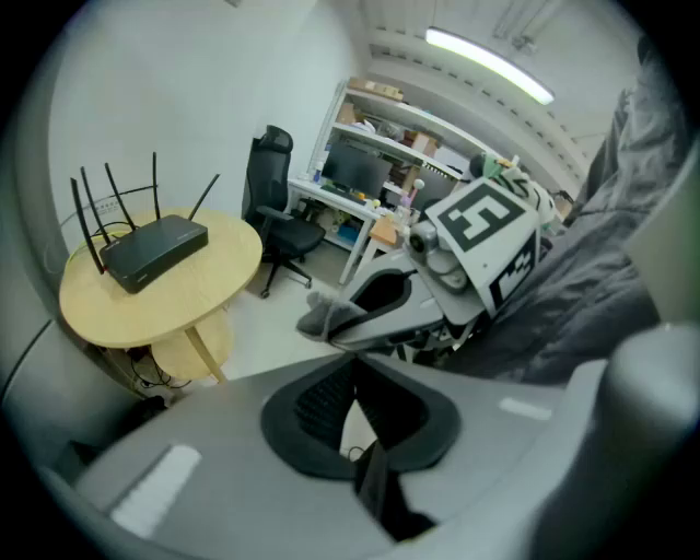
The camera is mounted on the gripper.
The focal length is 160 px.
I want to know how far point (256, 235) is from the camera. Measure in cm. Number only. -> 48.4
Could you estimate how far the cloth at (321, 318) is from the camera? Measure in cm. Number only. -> 12.3
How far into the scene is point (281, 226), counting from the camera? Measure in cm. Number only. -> 115.3
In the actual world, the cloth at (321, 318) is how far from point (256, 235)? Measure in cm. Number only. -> 49.1
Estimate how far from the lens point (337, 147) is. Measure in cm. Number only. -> 132.2
